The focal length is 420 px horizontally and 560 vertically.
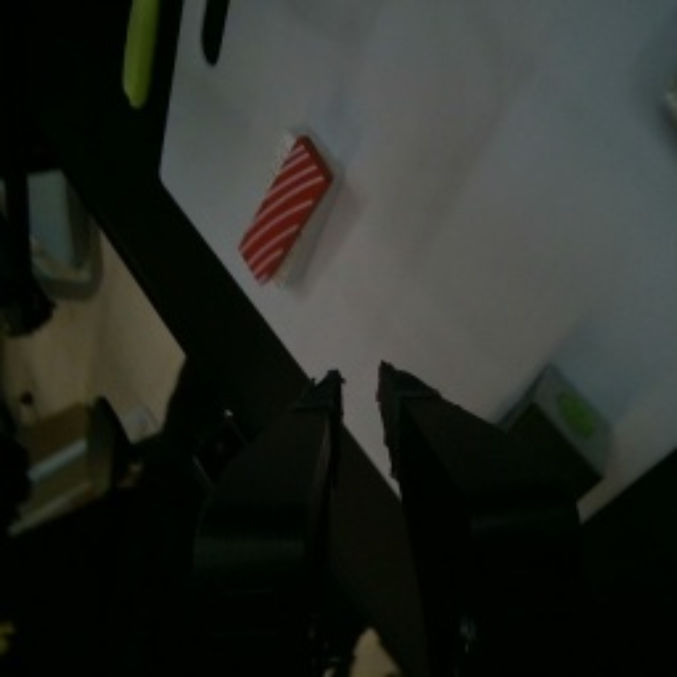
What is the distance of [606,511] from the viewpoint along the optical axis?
0.702ft

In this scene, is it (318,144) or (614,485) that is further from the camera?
(318,144)

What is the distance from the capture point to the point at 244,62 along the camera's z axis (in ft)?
0.928

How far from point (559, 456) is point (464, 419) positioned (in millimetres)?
113

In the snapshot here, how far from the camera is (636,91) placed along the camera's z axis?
0.171m

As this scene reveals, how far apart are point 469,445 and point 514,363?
152 mm

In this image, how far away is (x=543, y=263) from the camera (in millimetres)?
205

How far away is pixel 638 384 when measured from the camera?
0.193 meters

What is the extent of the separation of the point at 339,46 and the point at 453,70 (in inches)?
2.79

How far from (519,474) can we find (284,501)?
44 mm

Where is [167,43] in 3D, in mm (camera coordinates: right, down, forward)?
(-135, -171, 320)

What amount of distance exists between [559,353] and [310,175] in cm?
15.3

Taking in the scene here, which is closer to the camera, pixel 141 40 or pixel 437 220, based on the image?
pixel 437 220

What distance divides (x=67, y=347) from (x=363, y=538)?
2333 mm

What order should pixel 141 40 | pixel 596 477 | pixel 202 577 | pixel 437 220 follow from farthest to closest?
pixel 141 40, pixel 437 220, pixel 596 477, pixel 202 577

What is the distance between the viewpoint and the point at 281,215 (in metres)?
0.255

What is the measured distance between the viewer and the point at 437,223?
0.233 meters

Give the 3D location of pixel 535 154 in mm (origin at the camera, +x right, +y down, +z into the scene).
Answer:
(93, -65, 197)

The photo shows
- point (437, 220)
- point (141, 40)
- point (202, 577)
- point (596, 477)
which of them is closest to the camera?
point (202, 577)

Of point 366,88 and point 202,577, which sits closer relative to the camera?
point 202,577

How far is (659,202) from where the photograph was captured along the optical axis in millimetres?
174

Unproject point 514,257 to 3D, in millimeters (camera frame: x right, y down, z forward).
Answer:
(89, -30, 213)

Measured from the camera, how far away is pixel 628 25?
168 millimetres
